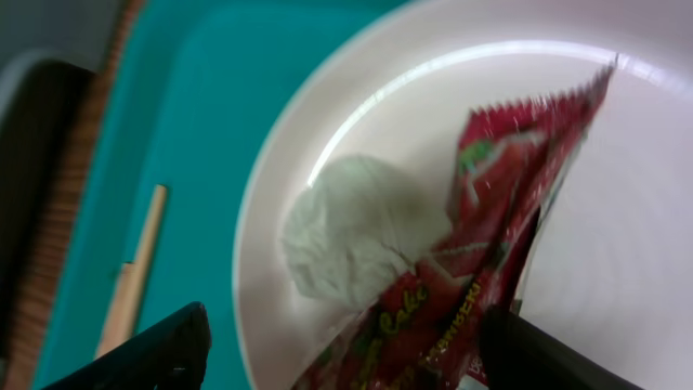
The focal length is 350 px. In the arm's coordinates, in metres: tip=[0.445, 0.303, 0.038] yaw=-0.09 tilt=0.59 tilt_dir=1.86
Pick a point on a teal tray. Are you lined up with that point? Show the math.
Teal tray: pixel (222, 57)
Where the gripper would land: (344, 321)
Error right in the image: about -0.069 m
Error up in the image: about 0.104 m
Image right, in the arm's axes = (cos(yaw), sin(yaw)) = (cos(-0.09), sin(-0.09)) = (0.996, -0.090)
Image up, in the arm's axes = (-sin(yaw), cos(yaw)) = (0.090, 0.996)
Move = error right * image right + error up * image up = -0.069 * (0.996, -0.090) + 0.104 * (0.090, 0.996) = (-0.059, 0.110) m
Goal = tip + move = (0.445, 0.303) + (-0.059, 0.110) = (0.386, 0.413) m
Distance to move = sqrt((-0.059)^2 + 0.110^2) = 0.125 m
Lined up (within 0.02 m)? 0.125 >= 0.02, so no
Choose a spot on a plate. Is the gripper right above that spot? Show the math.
Plate: pixel (456, 55)
Where the gripper would land: (344, 321)
Error right in the image: about 0.033 m
Error up in the image: about 0.083 m
Image right, in the arm's axes = (cos(yaw), sin(yaw)) = (cos(-0.09), sin(-0.09)) = (0.996, -0.090)
Image up, in the arm's axes = (-sin(yaw), cos(yaw)) = (0.090, 0.996)
Move = error right * image right + error up * image up = 0.033 * (0.996, -0.090) + 0.083 * (0.090, 0.996) = (0.040, 0.080) m
Goal = tip + move = (0.445, 0.303) + (0.040, 0.080) = (0.485, 0.383) m
Distance to move = sqrt(0.040^2 + 0.080^2) = 0.089 m
Lined up (within 0.02 m)? 0.089 >= 0.02, so no
